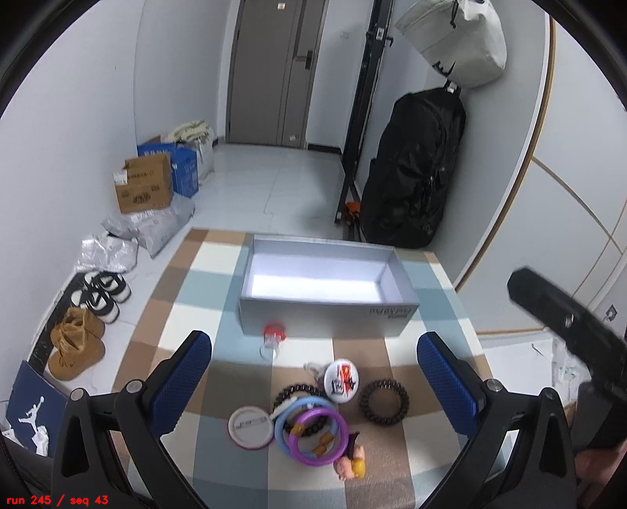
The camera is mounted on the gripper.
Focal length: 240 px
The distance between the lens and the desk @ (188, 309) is 10.0 inches.
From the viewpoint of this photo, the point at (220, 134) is 83.2 inches away.
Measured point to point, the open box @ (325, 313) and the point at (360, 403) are 3.8 inches apart.
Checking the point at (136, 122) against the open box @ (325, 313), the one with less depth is the open box @ (325, 313).
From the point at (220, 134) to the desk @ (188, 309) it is 97.8 inches.
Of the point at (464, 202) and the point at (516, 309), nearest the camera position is the point at (464, 202).
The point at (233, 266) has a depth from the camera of 12.7 inches.
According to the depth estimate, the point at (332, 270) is 12.5 inches from the camera.
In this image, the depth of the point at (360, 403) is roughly 7.9 inches.
